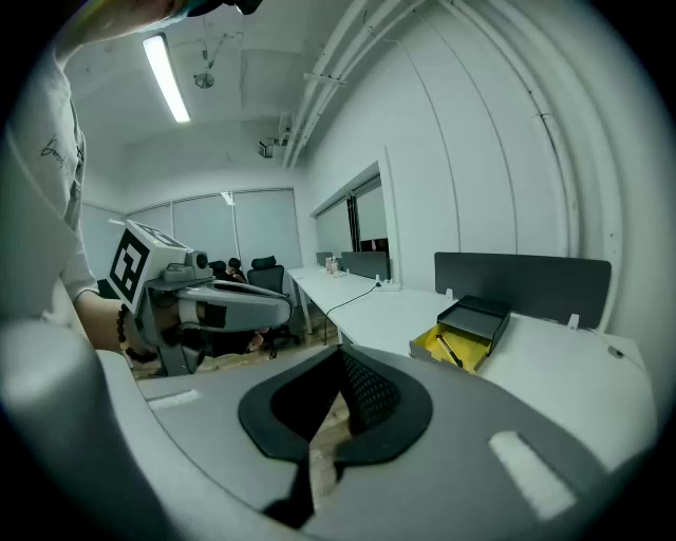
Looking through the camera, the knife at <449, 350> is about 394 millimetres away.
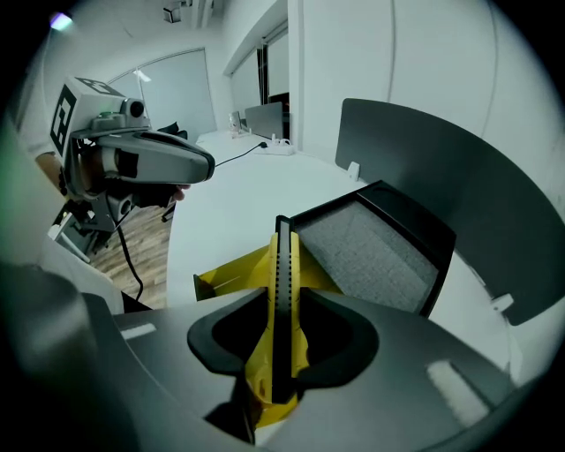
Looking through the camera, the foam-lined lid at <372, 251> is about 162 millimetres away.
